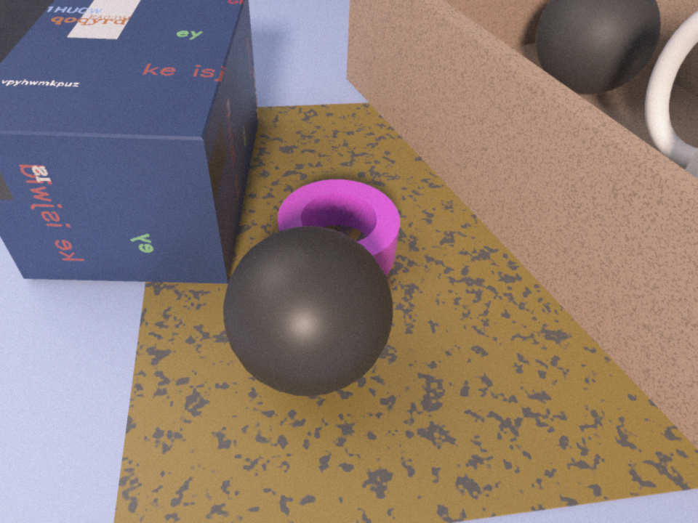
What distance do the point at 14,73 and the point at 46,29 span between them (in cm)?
3.6

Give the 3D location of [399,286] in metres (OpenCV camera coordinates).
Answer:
(0.021, 0.011, 0.240)

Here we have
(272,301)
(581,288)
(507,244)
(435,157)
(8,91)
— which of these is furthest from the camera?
(435,157)

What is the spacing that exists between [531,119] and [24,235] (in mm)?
198

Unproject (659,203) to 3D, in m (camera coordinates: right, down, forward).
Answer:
(0.097, -0.018, 0.179)

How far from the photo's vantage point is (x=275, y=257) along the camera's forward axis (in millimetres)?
173

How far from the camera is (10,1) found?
2122 millimetres

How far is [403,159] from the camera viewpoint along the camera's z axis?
0.302 meters

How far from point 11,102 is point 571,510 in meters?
0.228

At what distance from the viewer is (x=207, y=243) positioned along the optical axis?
219mm

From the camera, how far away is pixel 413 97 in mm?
292

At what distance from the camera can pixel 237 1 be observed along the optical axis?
0.846ft

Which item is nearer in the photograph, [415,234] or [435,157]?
[415,234]

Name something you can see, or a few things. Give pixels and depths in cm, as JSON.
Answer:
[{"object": "ball", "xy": [307, 311], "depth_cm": 16.5}]

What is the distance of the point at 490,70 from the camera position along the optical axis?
9.15 inches

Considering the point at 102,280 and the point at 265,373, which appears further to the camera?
the point at 102,280

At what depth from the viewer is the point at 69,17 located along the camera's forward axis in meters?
0.240

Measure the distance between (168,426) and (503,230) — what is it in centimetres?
16.1
